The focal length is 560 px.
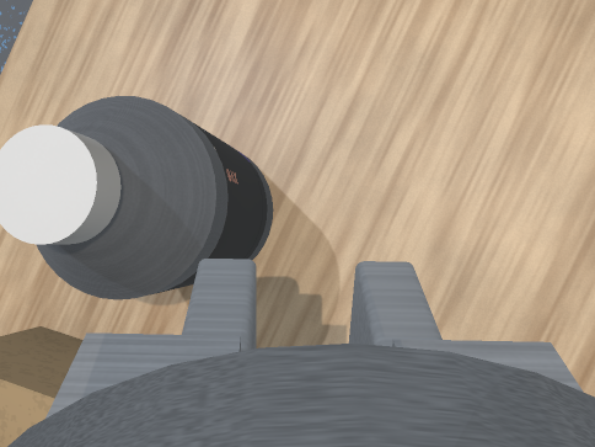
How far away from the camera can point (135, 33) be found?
0.280m

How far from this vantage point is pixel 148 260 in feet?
0.539

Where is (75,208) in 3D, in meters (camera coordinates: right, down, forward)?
(-0.054, -0.004, 0.135)

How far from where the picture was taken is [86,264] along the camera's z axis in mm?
161

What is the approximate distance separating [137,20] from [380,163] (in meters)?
0.143

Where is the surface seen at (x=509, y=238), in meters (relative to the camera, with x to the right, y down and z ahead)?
(0.093, 0.006, 0.252)

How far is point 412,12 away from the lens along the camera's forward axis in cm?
26.0

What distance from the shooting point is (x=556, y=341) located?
0.248 m

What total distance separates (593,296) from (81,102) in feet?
0.843

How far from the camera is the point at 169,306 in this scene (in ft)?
0.896

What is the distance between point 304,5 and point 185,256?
0.509ft

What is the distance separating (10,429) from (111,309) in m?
0.081

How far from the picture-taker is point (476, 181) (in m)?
0.254

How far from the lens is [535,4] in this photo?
0.253 meters
